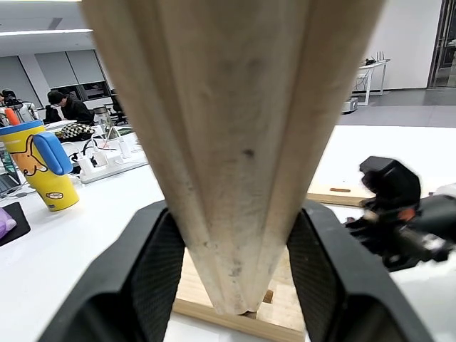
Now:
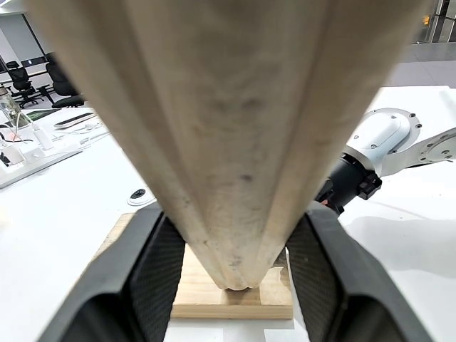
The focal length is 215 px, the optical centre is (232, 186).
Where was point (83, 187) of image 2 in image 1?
[144, 190]
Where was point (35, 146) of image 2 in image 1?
[117, 154]
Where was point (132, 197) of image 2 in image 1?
hidden
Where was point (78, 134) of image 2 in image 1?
hidden
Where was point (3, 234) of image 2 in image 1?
[79, 217]
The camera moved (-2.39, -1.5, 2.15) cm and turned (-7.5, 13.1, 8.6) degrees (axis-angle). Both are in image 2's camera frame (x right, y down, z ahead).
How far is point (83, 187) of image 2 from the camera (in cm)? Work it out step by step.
Match in image 1: (144, 190)
Lens distortion: small
With the camera's turn undone = (144, 190) rotated by (7.5, -13.1, -8.6) degrees = (79, 179)
Parallax in y = 179 - 187 = -8 px, too small to triangulate
Estimated depth ≈ 45.2 cm
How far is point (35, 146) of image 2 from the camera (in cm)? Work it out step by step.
Match in image 1: (117, 154)
Lens distortion: small
With the camera's turn undone = (117, 154) rotated by (7.5, -13.1, -8.6) degrees = (32, 142)
Parallax in y = 142 - 146 = -4 px, too small to triangulate
Estimated depth ≈ 58.3 cm
